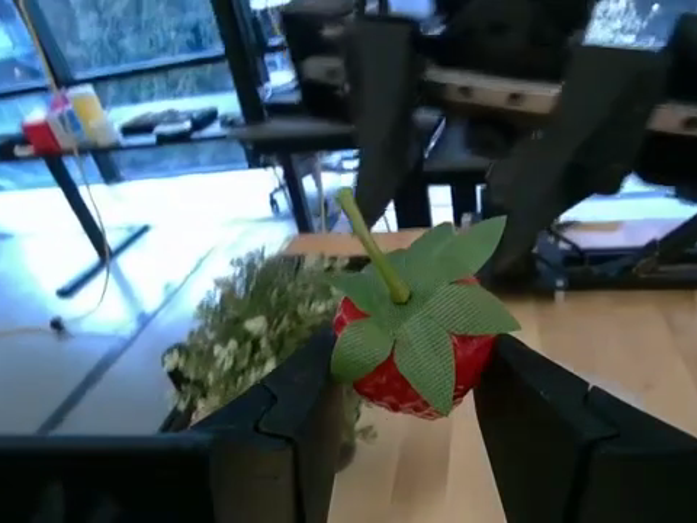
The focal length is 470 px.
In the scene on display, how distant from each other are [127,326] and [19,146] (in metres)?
0.977

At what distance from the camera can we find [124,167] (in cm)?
371.7

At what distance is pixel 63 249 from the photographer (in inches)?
127.12

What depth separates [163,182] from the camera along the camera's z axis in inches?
148.55

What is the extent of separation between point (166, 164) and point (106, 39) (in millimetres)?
896

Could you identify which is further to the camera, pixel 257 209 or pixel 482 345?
pixel 257 209

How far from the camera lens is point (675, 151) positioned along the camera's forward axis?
0.585ft

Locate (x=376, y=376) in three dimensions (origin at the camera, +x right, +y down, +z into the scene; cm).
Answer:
(0.5, 2.2, 9.0)

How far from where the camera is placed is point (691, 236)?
52.3 centimetres

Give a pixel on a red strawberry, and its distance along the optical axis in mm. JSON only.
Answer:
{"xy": [411, 342], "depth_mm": 90}

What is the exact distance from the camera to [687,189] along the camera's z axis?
18.2 centimetres

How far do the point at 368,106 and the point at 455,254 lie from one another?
0.108 m

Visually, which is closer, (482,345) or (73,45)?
(482,345)

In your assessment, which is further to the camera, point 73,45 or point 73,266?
point 73,45

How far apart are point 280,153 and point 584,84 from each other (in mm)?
863

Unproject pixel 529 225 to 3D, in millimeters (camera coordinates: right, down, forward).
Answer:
(58, -11, 148)

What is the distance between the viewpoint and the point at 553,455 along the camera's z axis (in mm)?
64

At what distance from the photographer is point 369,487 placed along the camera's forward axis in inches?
17.00
